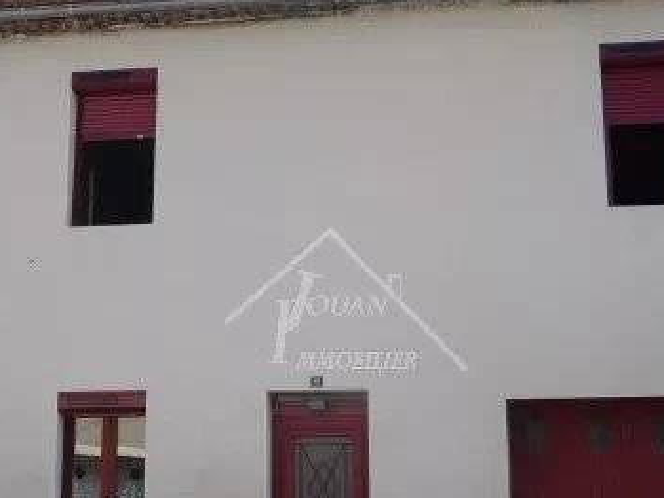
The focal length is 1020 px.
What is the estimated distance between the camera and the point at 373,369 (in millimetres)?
8175

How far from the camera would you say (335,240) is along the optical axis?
27.7ft

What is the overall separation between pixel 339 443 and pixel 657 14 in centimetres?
442

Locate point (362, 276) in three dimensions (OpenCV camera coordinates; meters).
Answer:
(0.25, 0.23, 8.34)

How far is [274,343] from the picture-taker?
831cm

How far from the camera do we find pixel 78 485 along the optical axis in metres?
8.54

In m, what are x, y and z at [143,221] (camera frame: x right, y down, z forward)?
(-1.80, -0.26, 9.80)

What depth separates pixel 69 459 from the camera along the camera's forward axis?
8591 mm

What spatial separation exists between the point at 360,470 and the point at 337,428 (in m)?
0.39

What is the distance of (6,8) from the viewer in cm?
908

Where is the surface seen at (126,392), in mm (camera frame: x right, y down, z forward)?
(-1701, 1191, 8427)

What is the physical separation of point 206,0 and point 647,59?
3751 millimetres

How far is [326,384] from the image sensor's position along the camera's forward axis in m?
8.21

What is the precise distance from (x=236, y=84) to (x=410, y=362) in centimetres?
284

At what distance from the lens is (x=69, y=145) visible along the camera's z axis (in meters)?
9.02

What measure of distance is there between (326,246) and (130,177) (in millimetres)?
2411

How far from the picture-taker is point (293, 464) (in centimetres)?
827

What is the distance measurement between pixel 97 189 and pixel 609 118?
471 centimetres
